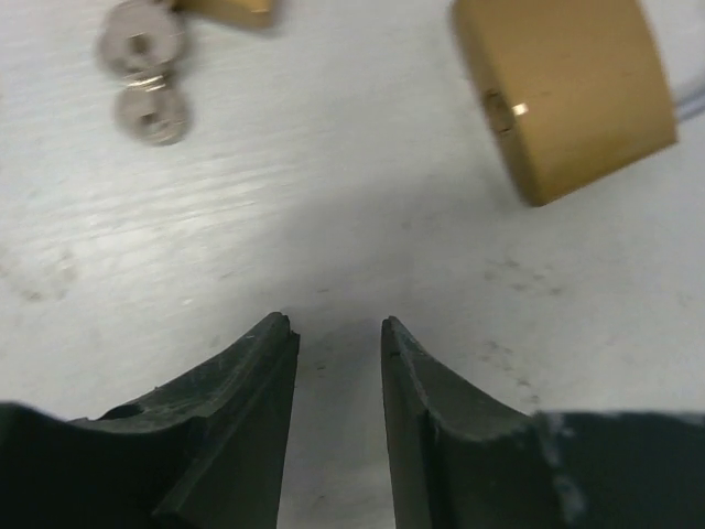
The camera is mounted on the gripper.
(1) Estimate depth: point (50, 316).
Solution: 14.4 cm
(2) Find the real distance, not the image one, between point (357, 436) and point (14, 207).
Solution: 12.8 cm
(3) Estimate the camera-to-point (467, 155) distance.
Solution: 15.4 cm
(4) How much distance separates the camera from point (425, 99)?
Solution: 15.1 cm
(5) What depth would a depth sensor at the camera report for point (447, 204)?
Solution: 15.5 cm
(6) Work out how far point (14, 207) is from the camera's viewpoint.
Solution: 14.0 cm
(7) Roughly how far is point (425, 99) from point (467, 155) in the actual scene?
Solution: 2.2 cm
